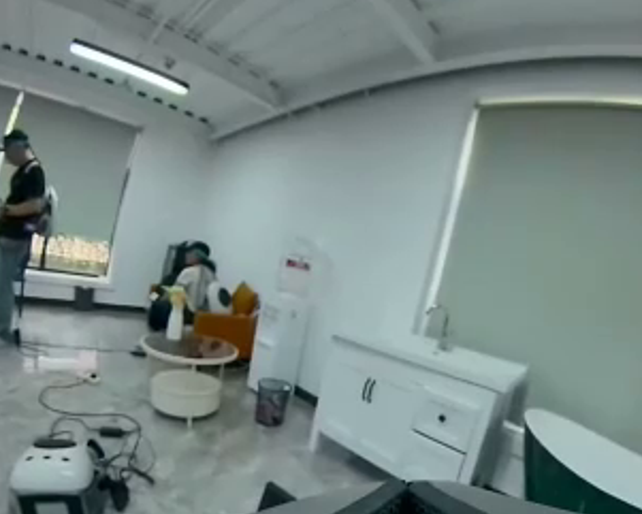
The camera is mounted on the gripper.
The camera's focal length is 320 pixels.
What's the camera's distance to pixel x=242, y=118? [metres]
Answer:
Roughly 4.16 meters.
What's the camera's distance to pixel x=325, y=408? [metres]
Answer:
Roughly 1.69 meters.
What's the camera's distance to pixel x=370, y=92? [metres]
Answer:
Roughly 2.81 meters.
